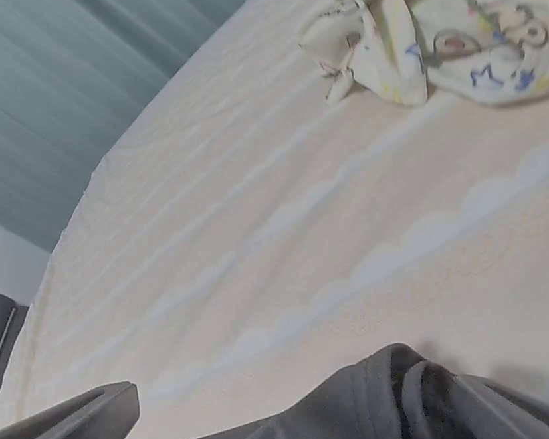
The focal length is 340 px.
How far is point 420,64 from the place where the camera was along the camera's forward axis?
17.9 centimetres

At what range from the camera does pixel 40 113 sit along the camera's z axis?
152.3 centimetres

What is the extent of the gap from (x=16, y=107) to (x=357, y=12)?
1947 millimetres

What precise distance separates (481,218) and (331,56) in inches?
6.65

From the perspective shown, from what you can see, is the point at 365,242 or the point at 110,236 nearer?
the point at 365,242

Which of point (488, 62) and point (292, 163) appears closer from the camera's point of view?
point (488, 62)

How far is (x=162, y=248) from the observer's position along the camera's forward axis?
36.4 centimetres

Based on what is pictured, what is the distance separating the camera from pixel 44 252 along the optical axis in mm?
2235

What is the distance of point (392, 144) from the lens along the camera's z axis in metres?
0.192

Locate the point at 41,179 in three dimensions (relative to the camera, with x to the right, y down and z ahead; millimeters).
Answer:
(-1380, -231, 1809)

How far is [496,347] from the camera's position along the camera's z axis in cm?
10.3

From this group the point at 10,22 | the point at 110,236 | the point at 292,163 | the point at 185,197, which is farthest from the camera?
the point at 10,22

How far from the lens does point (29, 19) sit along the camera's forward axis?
1.195m

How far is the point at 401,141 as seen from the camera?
189 mm

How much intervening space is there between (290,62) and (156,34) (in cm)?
125.0

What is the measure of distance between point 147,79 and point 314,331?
158.4cm

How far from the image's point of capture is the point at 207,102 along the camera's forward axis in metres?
0.557

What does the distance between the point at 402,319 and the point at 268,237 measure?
116mm

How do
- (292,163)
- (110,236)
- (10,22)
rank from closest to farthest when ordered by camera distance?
(292,163)
(110,236)
(10,22)

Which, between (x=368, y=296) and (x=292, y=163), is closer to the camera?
(x=368, y=296)

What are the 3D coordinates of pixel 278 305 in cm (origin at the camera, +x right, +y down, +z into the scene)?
(0.2, 4.9, 19.3)

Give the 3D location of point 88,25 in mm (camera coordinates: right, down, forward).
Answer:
(-808, -829, 1258)

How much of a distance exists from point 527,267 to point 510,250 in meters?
0.010
